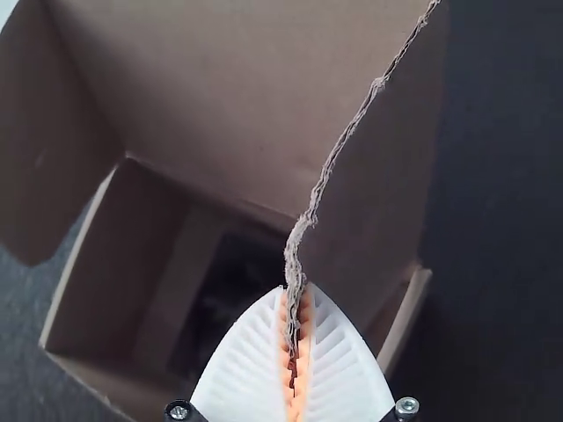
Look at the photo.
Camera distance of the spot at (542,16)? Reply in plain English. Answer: The spot at (542,16) sits 301 mm from the camera.
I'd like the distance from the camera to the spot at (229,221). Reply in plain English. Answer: The distance from the camera to the spot at (229,221) comes out to 315 mm.
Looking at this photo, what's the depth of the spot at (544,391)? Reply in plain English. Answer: From the viewpoint of this photo, the spot at (544,391) is 236 mm away.
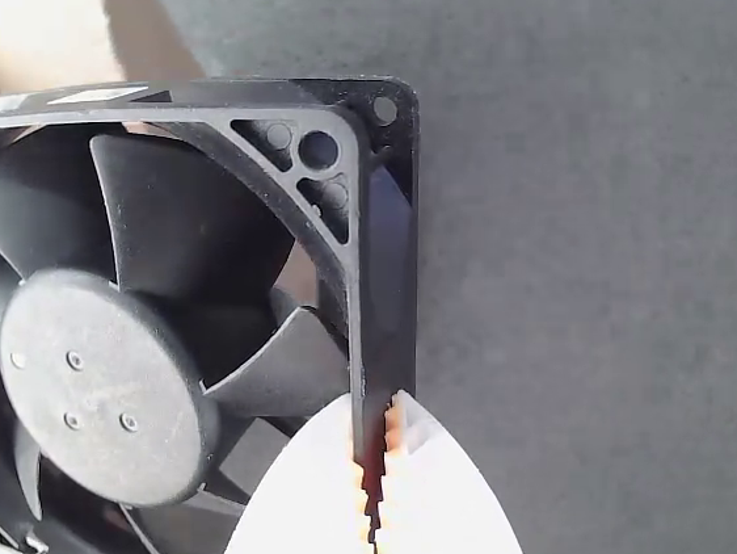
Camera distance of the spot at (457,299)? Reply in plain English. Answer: The spot at (457,299) sits 381 mm from the camera.
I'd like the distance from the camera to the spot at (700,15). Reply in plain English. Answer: The distance from the camera to the spot at (700,15) comes out to 320 mm.
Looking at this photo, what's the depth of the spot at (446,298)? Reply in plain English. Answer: From the viewpoint of this photo, the spot at (446,298) is 383 mm away.
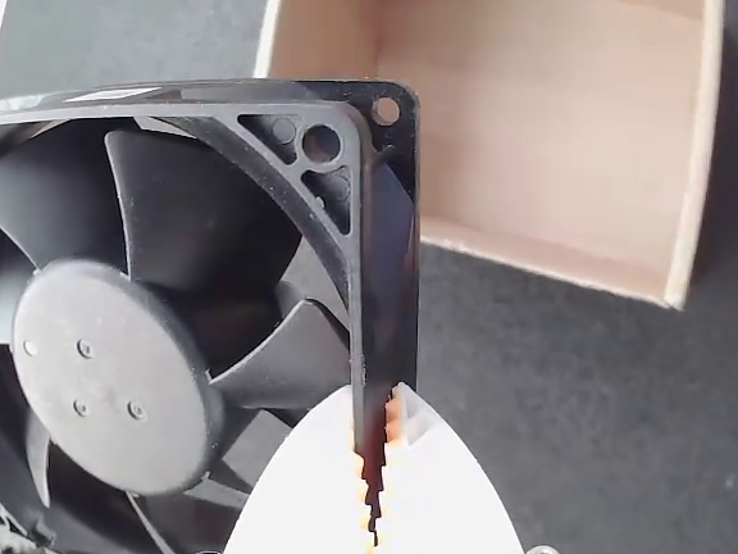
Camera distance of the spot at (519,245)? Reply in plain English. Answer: The spot at (519,245) sits 289 mm from the camera.
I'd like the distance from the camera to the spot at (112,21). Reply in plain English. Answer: The distance from the camera to the spot at (112,21) comes out to 438 mm.
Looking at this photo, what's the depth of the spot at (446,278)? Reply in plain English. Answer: From the viewpoint of this photo, the spot at (446,278) is 341 mm away.
